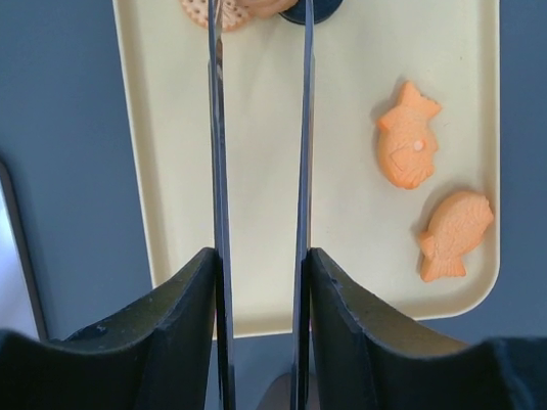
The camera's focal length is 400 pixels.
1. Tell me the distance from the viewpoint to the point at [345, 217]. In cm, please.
About 25.9cm.
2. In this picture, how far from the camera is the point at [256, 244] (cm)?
About 26.1cm.
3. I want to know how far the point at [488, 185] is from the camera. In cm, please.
About 25.2cm.
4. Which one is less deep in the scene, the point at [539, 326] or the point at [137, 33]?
The point at [137, 33].
